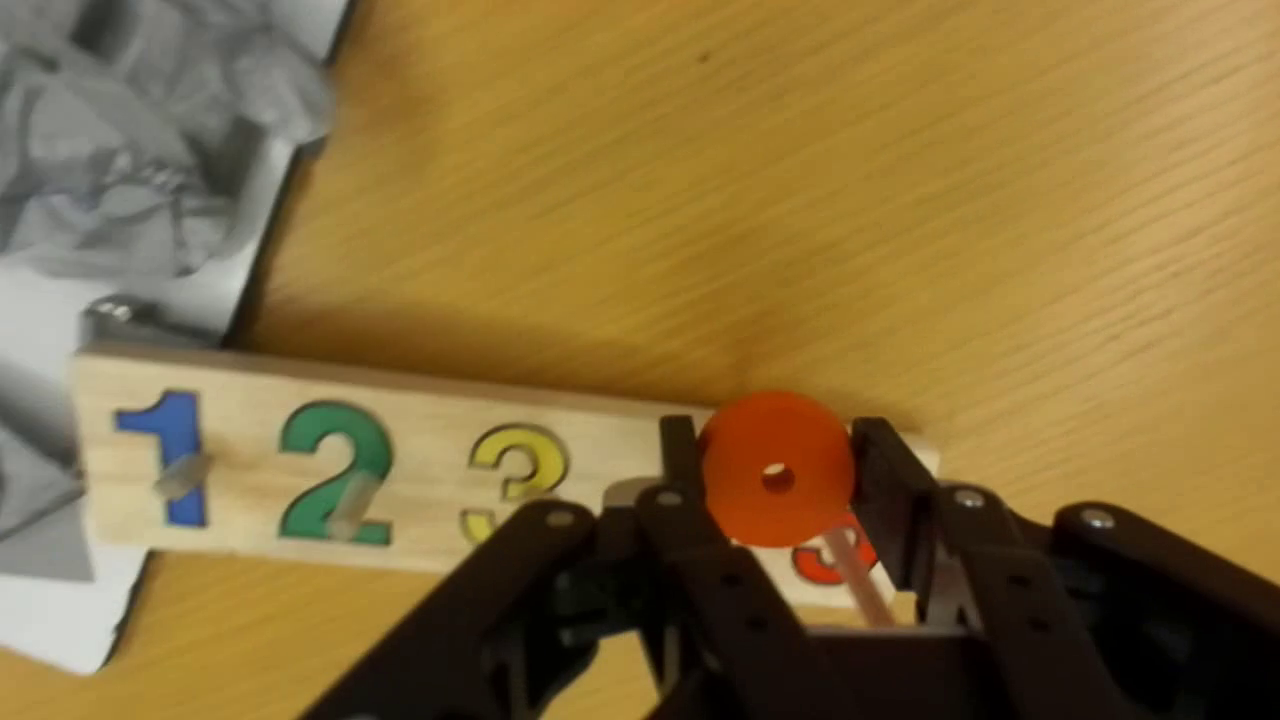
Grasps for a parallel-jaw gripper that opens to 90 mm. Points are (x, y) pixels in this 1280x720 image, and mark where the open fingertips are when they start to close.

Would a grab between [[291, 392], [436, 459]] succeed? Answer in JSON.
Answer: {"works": false, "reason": "misses"}

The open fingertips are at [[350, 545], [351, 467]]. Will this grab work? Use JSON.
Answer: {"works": false, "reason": "slips"}

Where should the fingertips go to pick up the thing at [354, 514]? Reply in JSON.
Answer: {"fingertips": [[292, 483], [403, 534]]}

